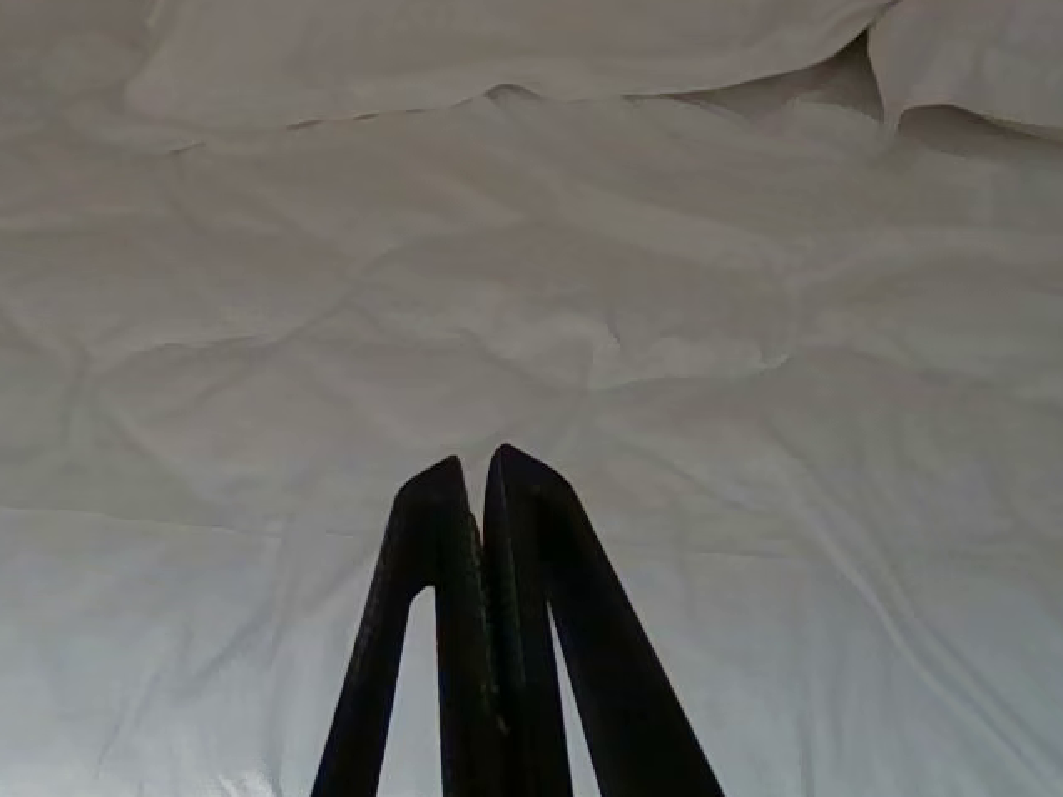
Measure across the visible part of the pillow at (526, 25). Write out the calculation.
Actual size: about 59.3 cm
Endpoints: (152, 25), (866, 25)
Apparent size = 866 - 152 = 714 px
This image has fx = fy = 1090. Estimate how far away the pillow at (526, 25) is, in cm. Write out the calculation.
Distance from the camera = focal length * actual size / apparent size = 1090 * 59.3 / 714 = 90.5 cm
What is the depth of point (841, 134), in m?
0.864
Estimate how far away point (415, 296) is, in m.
0.720
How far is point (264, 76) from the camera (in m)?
0.912
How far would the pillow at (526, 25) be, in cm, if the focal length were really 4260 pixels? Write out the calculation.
Distance from the camera = focal length * actual size / apparent size = 4260 * 59.3 / 714 = 353.8 cm
